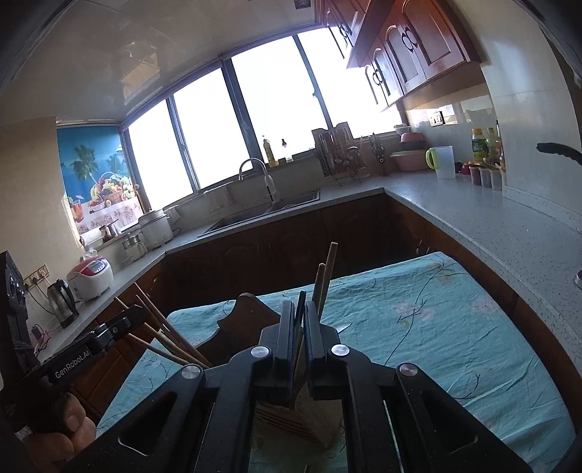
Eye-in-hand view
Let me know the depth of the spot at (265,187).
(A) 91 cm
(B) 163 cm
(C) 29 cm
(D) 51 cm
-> B
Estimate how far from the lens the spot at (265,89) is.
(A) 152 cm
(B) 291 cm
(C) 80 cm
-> A
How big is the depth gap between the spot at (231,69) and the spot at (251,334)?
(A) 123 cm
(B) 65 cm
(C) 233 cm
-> A
